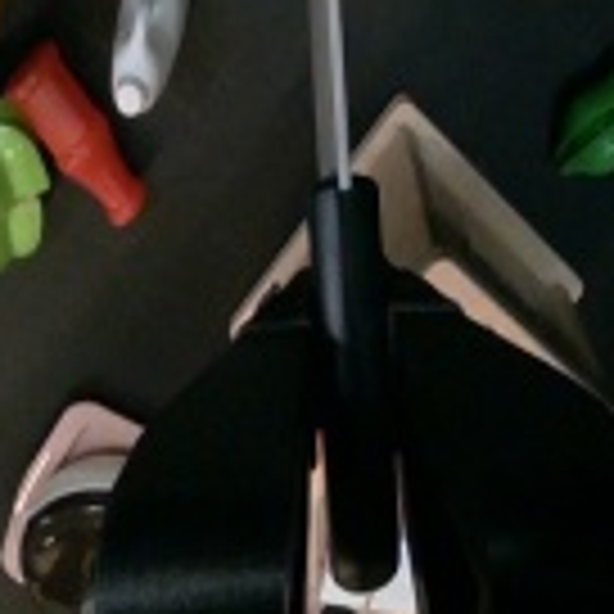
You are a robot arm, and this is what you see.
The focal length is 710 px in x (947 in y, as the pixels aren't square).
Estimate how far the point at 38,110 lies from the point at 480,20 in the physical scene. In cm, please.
Roughly 21.6 centimeters.
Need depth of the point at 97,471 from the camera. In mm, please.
I'd say 450 millimeters.
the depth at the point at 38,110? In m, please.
Depth: 0.326 meters.
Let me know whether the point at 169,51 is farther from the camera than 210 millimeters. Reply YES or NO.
YES
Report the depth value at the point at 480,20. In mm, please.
Maybe 342 millimeters.
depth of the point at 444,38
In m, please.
0.346 meters or so.
